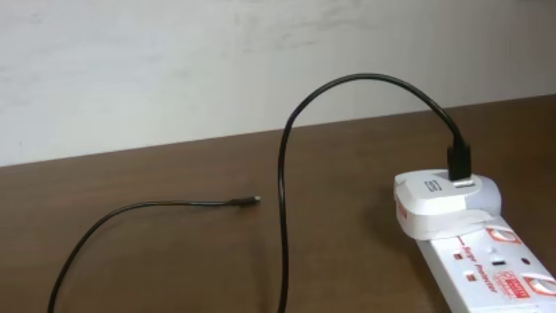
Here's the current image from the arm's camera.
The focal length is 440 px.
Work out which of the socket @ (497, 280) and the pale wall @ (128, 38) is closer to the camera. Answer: Should be the socket.
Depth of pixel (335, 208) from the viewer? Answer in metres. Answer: 0.444 m, roughly.
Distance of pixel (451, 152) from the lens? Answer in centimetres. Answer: Approximately 34.8 cm.
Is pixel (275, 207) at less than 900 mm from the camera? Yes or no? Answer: yes
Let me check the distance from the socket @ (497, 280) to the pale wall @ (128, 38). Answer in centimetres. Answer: Close to 48.5 cm.
